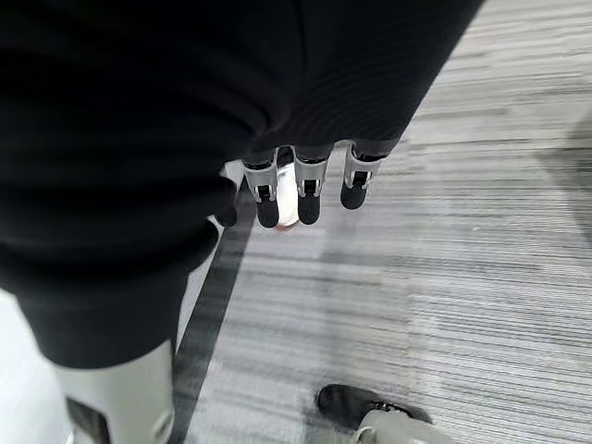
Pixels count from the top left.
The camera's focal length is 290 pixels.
Find the distance between the spot at [120, 355] and the camera. Give it in cm. Reply in plain English. -> The spot at [120, 355] has a depth from the camera of 6.7 cm.
I want the one farther from the camera, the spot at [136, 368] or the spot at [464, 279]. Reply in plain English. -> Comparing the spot at [464, 279] and the spot at [136, 368], the more distant object is the spot at [464, 279].
From the viewpoint of this shot, is the spot at [57, 46] under 7 cm away? -> yes
Quick one: depth of the spot at [392, 168]? Give it in cm. Reply in plain English. -> Looking through the camera, the spot at [392, 168] is about 67.0 cm away.
